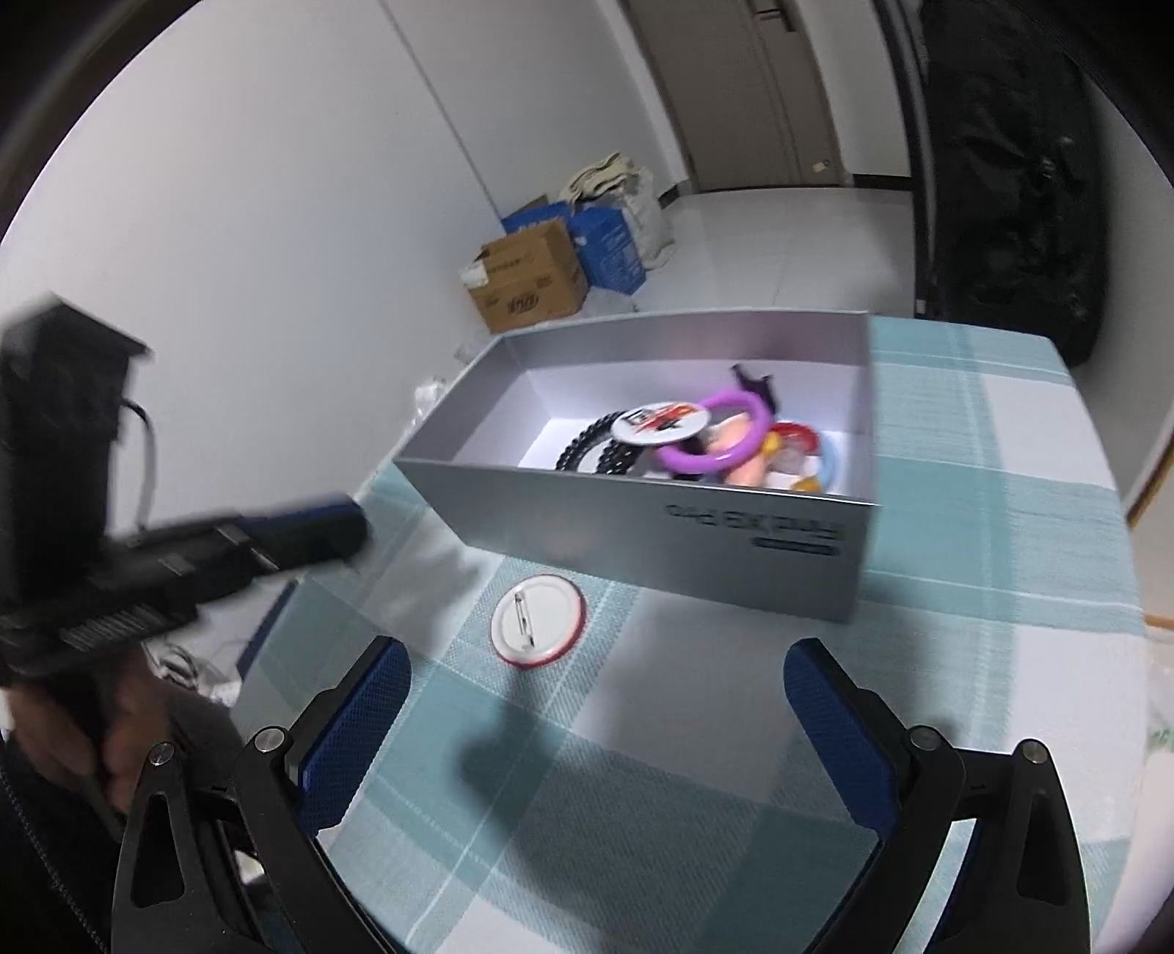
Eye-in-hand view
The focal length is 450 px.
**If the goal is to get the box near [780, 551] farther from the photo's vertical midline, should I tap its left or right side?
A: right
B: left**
B

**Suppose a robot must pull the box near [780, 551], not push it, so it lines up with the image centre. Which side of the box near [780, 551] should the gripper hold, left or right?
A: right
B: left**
B

